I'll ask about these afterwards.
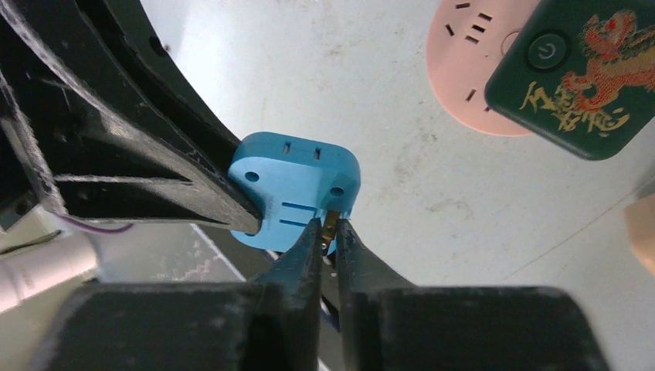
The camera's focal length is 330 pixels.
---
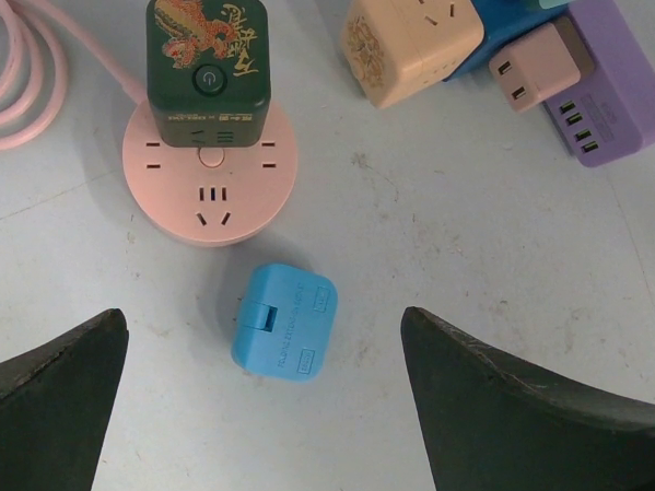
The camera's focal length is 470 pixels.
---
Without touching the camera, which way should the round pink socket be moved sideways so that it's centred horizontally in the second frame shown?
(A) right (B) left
(A) right
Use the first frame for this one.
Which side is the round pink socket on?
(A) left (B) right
(B) right
